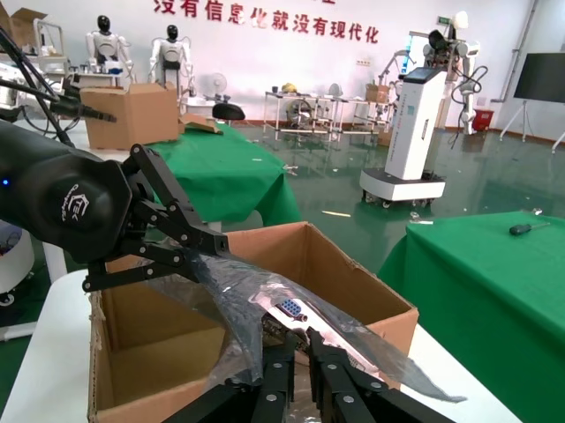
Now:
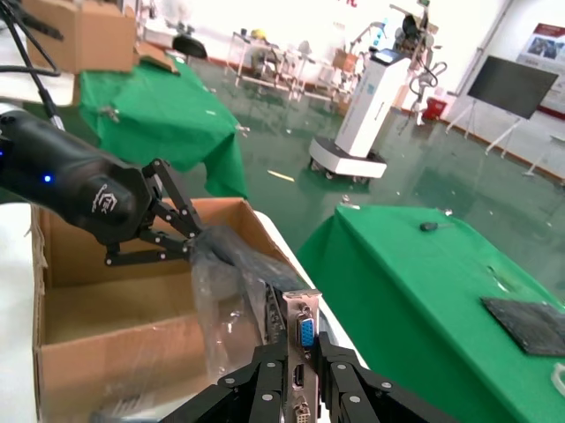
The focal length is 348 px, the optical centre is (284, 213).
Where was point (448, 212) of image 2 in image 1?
[538, 212]
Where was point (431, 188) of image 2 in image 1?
[500, 198]
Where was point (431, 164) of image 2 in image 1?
[492, 174]
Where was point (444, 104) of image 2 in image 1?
[491, 113]
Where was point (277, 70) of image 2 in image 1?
[312, 116]
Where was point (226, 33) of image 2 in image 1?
[259, 94]
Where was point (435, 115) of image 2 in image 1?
[484, 126]
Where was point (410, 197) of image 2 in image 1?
[480, 212]
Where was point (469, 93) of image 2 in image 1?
[515, 96]
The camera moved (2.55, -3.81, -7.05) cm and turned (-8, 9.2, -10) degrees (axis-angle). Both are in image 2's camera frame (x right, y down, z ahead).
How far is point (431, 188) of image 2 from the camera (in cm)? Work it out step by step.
Match in image 1: (500, 198)
Lens distortion: small
With the camera's turn undone = (500, 198) rotated by (8, -9.2, 10) degrees = (434, 183)
Disparity in y = 183 - 188 = -5 px, too small to triangulate
Depth: about 397.4 cm
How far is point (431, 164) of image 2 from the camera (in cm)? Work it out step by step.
Match in image 1: (492, 174)
Lens distortion: small
With the camera's turn undone = (492, 174) rotated by (8, -9.2, 10) degrees = (433, 159)
Disparity in y = 159 - 164 = -5 px, too small to triangulate
Depth: about 479.8 cm
